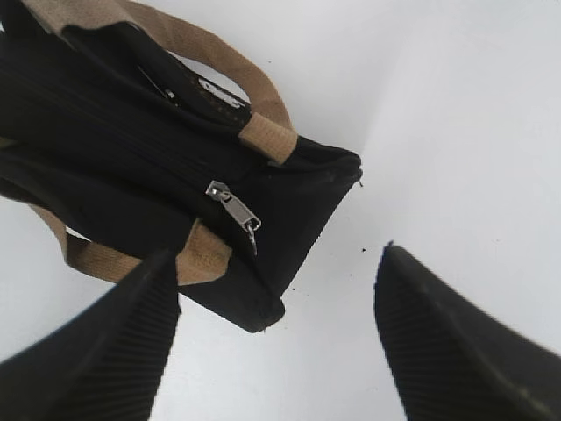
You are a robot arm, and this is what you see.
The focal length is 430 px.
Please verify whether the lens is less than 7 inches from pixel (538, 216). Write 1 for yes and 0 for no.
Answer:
0
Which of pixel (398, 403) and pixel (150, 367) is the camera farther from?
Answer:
pixel (398, 403)
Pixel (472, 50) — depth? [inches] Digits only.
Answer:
15.0
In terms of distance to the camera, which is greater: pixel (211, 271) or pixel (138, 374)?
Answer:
pixel (211, 271)
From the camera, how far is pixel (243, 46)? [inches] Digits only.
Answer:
15.1
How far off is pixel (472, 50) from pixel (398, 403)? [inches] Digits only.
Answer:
12.4
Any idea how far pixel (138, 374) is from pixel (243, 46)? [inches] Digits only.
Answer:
13.4
